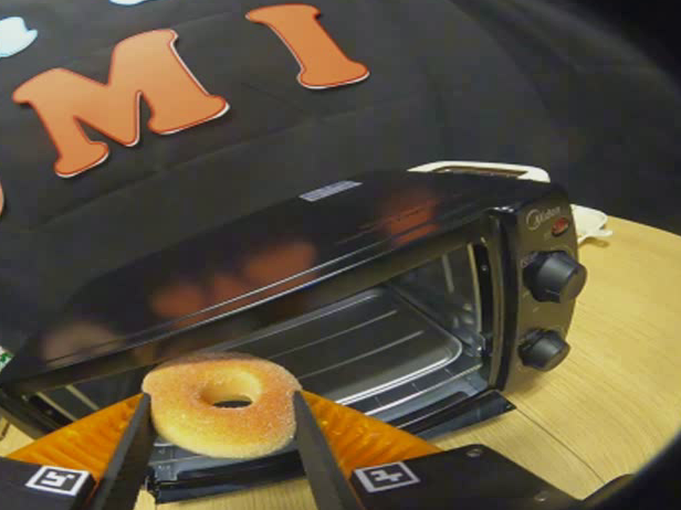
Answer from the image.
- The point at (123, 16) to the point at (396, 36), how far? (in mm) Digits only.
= 628
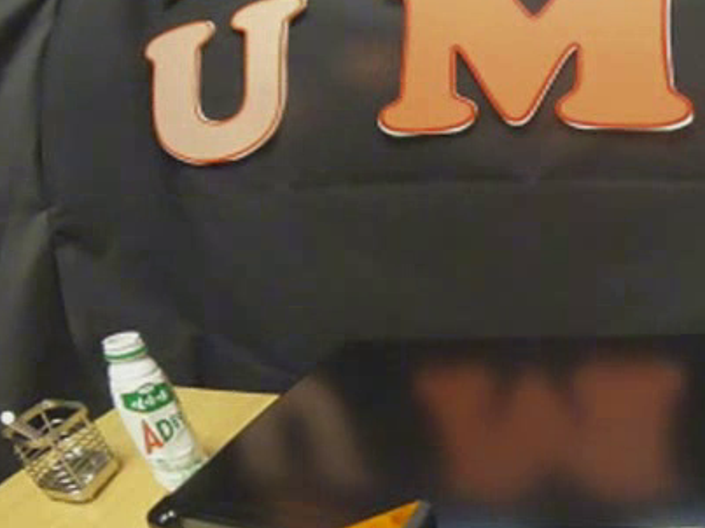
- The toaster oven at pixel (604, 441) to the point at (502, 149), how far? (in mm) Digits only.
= 585
